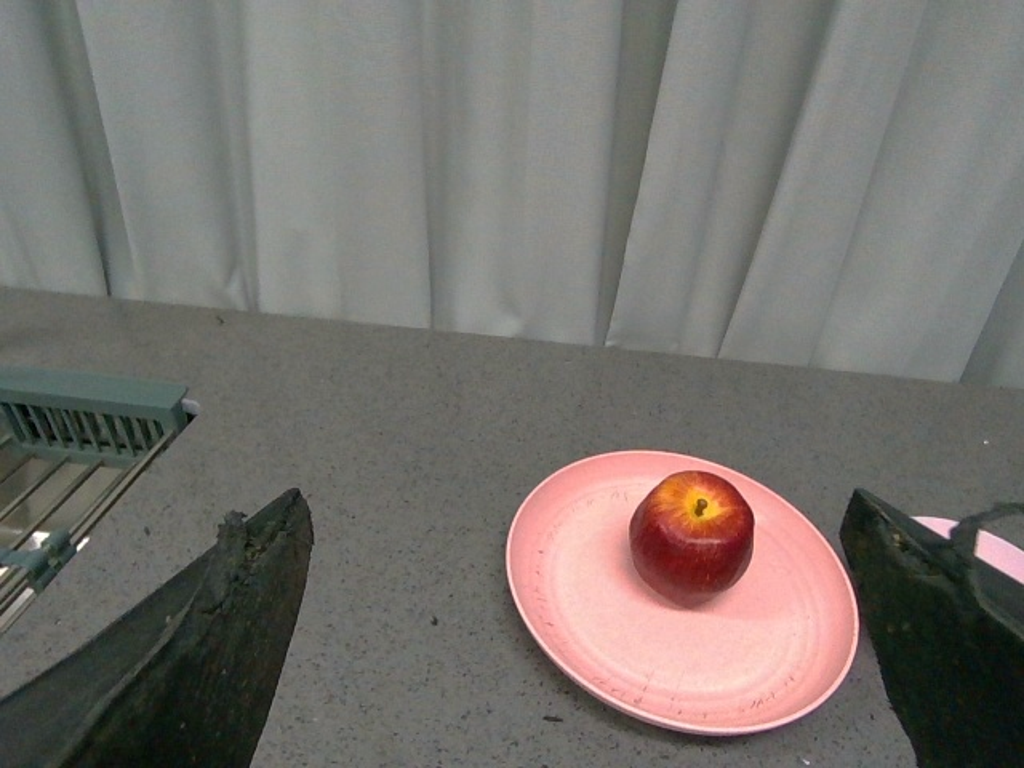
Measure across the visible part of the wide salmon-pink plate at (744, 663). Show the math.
Real size ≈ 22.3 cm
Opposite edges: (515, 516), (849, 668)
Size in pixels = √((849 - 515)² + (668 - 516)²) = 367 px
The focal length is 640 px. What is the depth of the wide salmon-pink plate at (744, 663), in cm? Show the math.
Distance from the camera = focal length · real size / size in pixels = 640 · 22.3 / 367 = 38.9 cm
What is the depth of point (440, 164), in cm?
64.8
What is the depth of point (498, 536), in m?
0.475
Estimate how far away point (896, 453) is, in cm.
59.0
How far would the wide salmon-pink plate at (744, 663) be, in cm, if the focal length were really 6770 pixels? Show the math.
Distance from the camera = focal length · real size / size in pixels = 6770 · 22.3 / 367 = 411.4 cm
